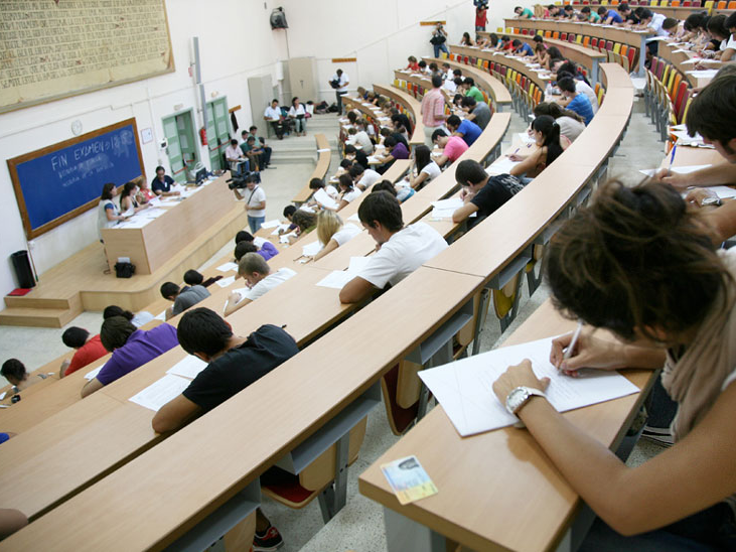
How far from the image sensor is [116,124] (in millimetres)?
11115

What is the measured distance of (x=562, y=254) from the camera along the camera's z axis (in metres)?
1.08

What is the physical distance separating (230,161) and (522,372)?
1444 centimetres

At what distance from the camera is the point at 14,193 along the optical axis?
8.89 meters

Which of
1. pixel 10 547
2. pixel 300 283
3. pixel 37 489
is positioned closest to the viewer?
pixel 10 547

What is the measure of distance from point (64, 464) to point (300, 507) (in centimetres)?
85

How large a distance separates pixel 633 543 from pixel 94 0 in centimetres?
1194

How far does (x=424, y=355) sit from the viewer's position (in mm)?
2367

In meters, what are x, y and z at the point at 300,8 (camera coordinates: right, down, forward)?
(-2.15, -8.60, 19.05)

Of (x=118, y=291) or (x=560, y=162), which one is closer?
(x=560, y=162)

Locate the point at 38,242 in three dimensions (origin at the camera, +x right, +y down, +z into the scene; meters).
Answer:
(-5.04, -0.52, 9.37)

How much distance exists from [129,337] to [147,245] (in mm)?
5059

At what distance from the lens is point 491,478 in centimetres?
127

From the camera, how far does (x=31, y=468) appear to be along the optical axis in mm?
2207

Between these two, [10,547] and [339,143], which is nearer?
[10,547]

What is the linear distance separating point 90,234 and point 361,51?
40.0 feet

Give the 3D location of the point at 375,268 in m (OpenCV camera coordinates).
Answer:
(0.04, -0.04, 2.97)

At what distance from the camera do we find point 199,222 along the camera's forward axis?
36.0 ft

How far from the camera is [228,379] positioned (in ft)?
7.46

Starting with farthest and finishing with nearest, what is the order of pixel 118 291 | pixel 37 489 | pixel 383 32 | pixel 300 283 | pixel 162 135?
pixel 383 32 → pixel 162 135 → pixel 118 291 → pixel 300 283 → pixel 37 489

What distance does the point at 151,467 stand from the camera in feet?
5.67

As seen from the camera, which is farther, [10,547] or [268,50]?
[268,50]

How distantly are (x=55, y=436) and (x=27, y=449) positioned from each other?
0.11 metres
